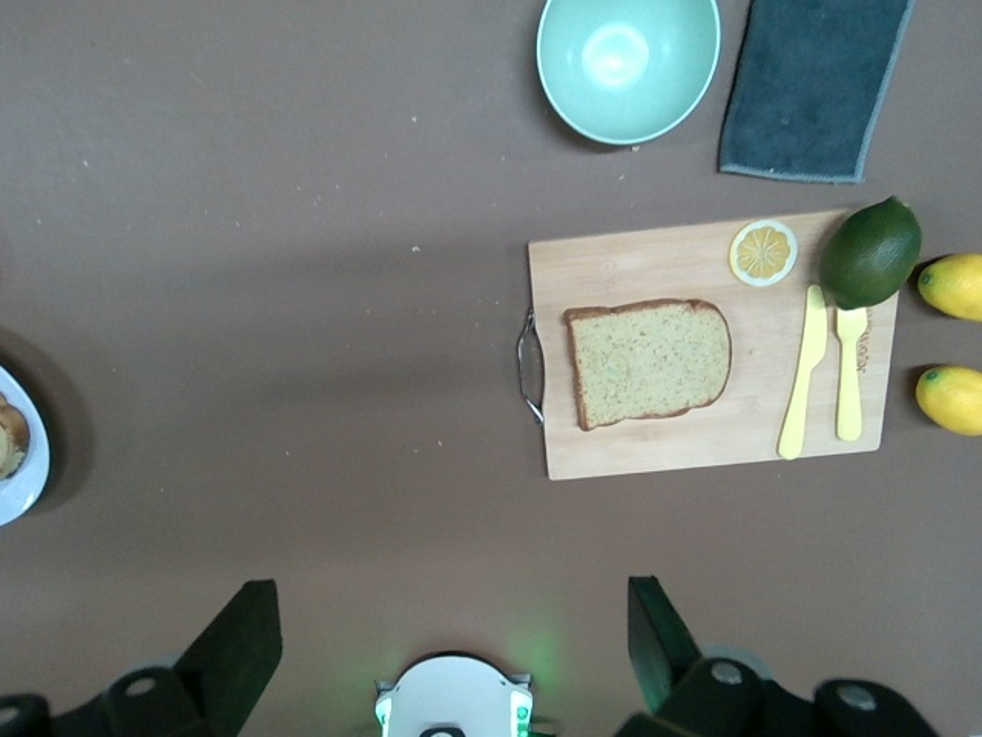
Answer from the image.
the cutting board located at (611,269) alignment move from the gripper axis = right: 12 centimeters / up: 11 centimeters
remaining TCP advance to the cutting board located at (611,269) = 38 centimeters
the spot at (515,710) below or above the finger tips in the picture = below
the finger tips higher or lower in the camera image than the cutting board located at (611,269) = lower
